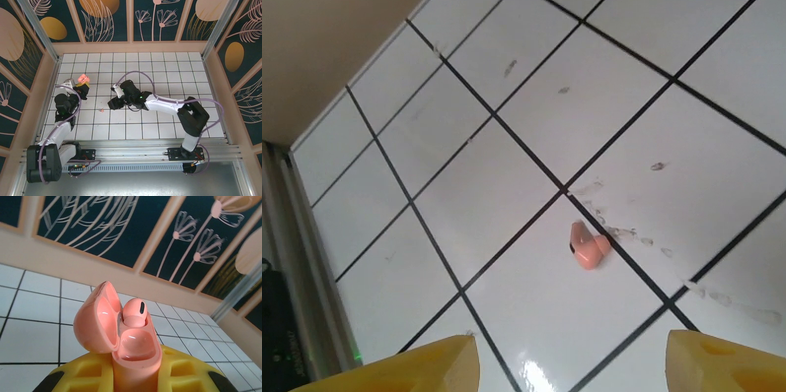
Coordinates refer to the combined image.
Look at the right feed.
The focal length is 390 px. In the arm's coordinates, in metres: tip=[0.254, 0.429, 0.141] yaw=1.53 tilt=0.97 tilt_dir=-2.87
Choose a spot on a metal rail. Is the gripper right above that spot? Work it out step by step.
Metal rail: at (270, 225)
Where the gripper would land: (674, 371)
Error right in the image ≈ -0.403 m
Error up in the image ≈ 0.156 m
Image right, in the arm's axes = (cos(yaw), sin(yaw)) = (cos(1.53), sin(1.53)) = (0.041, 0.999)
Image up, in the arm's axes = (-sin(yaw), cos(yaw)) = (-0.999, 0.041)
Move = error right * image right + error up * image up = -0.403 * (0.041, 0.999) + 0.156 * (-0.999, 0.041) = (-0.172, -0.396) m
New position = tip + move = (0.254, 0.429) + (-0.172, -0.396) = (0.082, 0.033) m
Distance to move = sqrt((-0.172)^2 + (-0.396)^2) = 0.432 m
Lined up (within 0.02 m)? 0.432 >= 0.02, so no
